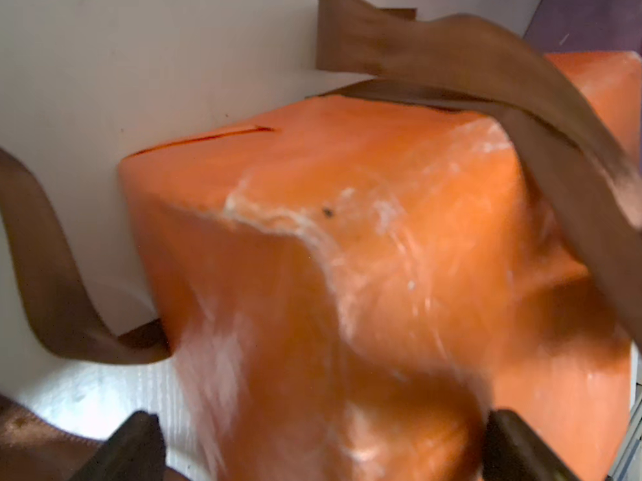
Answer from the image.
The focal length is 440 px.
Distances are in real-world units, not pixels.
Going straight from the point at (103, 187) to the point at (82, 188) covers 0.5 centimetres.
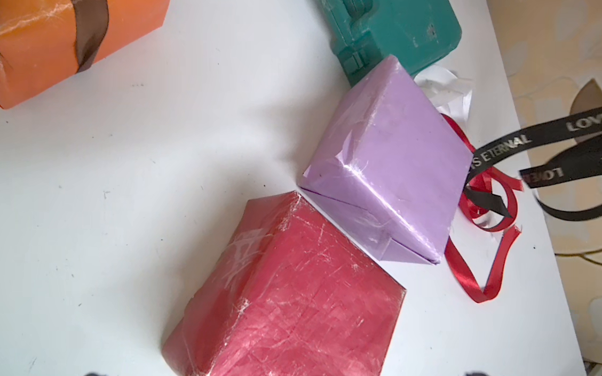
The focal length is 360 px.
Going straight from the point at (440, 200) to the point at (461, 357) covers 21.5 centimetres.
